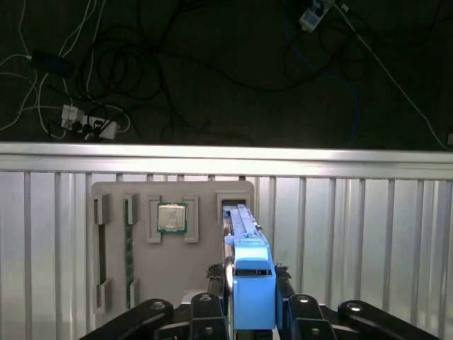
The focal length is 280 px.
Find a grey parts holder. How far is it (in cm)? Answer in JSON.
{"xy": [173, 195], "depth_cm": 35.0}
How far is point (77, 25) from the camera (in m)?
1.122
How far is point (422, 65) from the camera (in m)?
1.146
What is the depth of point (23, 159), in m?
0.353
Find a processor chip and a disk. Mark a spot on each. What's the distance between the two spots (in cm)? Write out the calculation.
Processor chip: pixel (171, 217), depth ≈ 34.1 cm
Disk: pixel (251, 283), depth ≈ 13.3 cm
Gap across the image ≈ 7.9 cm
Depth gap = 34.1 − 13.3 = 20.8 cm
Total distance = √(gap across the image² + depth gap²) = √(7.9² + 20.8²) = 22.2 cm
